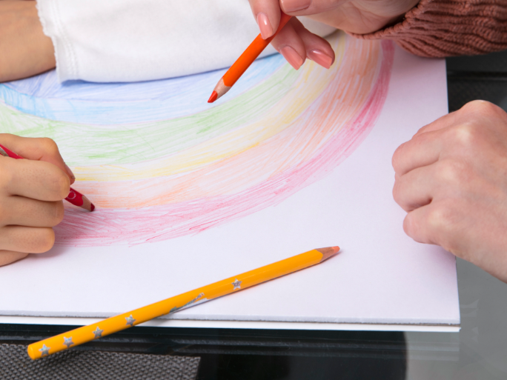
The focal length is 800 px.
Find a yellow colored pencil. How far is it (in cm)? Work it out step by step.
Location: (179, 301)
Endpoints: (27, 352), (337, 248)
Size in pixels = √((337 - 27)² + (352 - 248)²) = 327 px
True size ≈ 16.5 cm
Distance = focal length × true size / size in pixels = 800 × 16.5 / 327 = 40.4 cm
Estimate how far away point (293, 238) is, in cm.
44.0
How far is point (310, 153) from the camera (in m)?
0.494
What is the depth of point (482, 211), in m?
0.399
